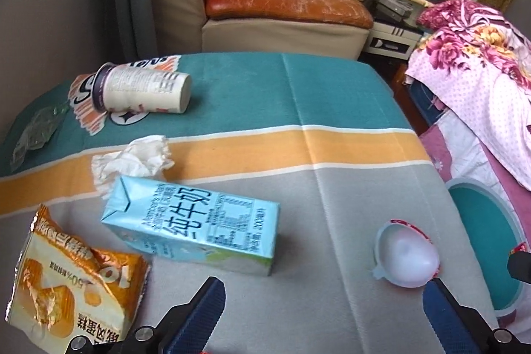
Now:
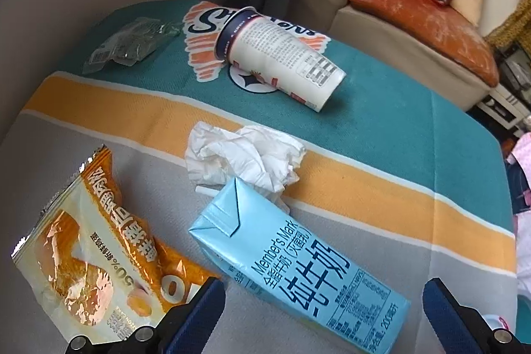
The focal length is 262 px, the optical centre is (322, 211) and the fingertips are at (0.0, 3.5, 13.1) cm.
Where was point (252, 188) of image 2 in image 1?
[137, 179]
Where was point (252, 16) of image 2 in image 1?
[109, 69]
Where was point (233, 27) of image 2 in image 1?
[99, 84]
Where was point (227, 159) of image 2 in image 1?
[117, 171]
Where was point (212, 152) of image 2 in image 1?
[108, 171]
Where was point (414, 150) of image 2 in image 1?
[272, 102]
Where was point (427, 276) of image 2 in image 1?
[319, 191]
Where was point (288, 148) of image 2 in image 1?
[156, 144]
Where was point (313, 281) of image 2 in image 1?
[185, 214]
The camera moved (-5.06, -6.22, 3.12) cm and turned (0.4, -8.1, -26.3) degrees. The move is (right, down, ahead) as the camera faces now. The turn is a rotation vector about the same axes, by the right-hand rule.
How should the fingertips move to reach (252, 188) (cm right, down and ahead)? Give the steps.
Match in image 1: (137, 179)
Lens distortion: too large to triangulate
Depth ~ 14.4 cm
Right of the camera = (x - centre x) * depth / focal length = (252 - 322) * 14.4 / 262 = -3.8 cm
Down from the camera = (y - centre y) * depth / focal length = (188 - 211) * 14.4 / 262 = -1.3 cm
Offset = (right, down, depth) - fingertips = (-3.8, -1.3, 14.4) - (0.0, 3.5, 13.1) = (-3.8, -4.8, 1.3) cm
Would the fingertips close on that exact spot? no
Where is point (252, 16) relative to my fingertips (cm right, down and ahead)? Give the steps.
Match in image 1: (109, 69)
Lens distortion: too large to triangulate
Depth ~ 16.8 cm
Right of the camera ~ -5.8 cm
Down from the camera ~ -16.2 cm
Offset = (right, down, depth) - fingertips = (-5.8, -16.2, 16.8) - (0.0, 3.5, 13.1) = (-5.8, -19.7, 3.7) cm
Would the fingertips close on that exact spot? no
